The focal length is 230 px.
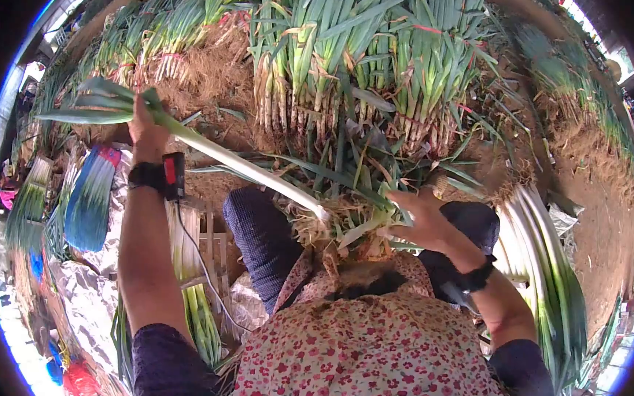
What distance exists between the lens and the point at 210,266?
0.69m

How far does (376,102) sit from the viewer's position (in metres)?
0.81

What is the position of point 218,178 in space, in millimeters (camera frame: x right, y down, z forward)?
(-435, -91, 933)

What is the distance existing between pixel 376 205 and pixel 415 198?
365mm

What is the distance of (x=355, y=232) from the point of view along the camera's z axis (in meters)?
0.70

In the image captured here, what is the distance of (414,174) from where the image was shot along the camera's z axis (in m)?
0.85

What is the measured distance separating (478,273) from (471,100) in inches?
44.22

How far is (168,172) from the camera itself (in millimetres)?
269

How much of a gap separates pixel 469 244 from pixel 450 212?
1.050ft

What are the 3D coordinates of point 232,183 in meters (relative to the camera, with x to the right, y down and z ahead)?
(-0.373, -0.067, 0.945)

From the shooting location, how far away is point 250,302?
830 millimetres

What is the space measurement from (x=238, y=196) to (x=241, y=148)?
22.50 inches

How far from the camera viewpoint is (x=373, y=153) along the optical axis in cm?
82.8

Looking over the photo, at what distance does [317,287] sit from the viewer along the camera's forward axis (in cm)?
33.6

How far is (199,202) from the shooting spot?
0.71 m

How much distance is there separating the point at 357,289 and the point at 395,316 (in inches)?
4.09

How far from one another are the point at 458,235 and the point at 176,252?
70.8 cm

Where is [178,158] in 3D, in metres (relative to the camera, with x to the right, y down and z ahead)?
(-0.200, -0.058, 0.278)
